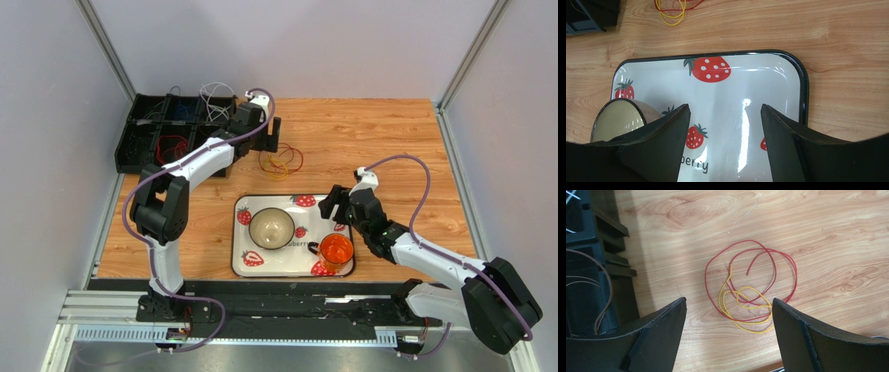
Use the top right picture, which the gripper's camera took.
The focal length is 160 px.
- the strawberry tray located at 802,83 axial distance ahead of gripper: 3.6 cm
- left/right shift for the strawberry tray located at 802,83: right: 8.5 cm
